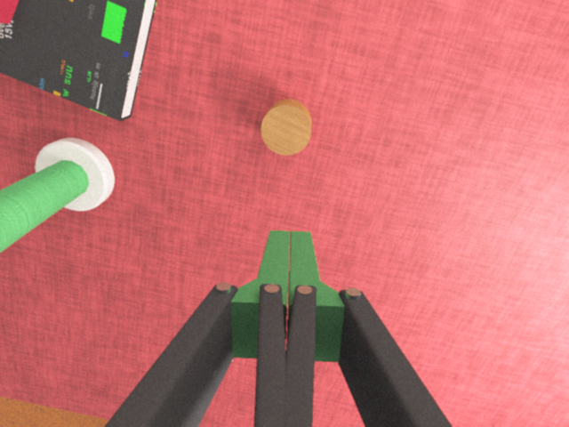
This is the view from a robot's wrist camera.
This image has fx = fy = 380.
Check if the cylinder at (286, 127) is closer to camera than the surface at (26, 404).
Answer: yes
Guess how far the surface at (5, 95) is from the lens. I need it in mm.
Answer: 446 millimeters
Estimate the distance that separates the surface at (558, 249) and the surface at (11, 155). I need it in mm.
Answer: 702 millimeters
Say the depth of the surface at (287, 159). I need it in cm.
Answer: 45.4 centimeters
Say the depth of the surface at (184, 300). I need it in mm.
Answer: 554 millimeters
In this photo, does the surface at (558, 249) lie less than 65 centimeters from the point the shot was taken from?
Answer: yes
